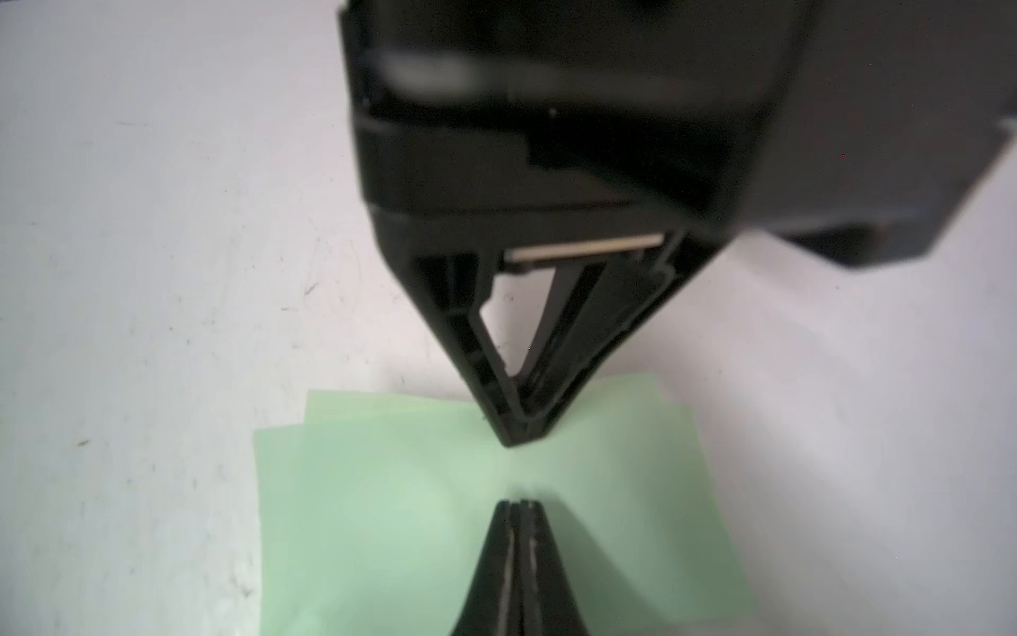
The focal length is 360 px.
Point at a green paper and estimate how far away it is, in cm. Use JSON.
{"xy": [372, 528], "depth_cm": 9.4}
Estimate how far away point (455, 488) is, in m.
0.100
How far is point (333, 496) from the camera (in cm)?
9.6
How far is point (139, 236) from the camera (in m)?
0.138
